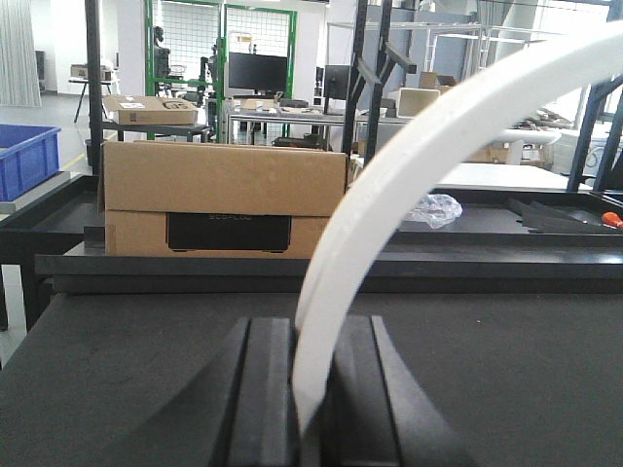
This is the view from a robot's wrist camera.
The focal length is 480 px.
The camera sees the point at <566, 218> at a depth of 183 centimetres.
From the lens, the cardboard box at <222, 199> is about 91 centimetres away.
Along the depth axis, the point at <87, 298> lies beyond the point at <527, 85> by 82 centimetres.
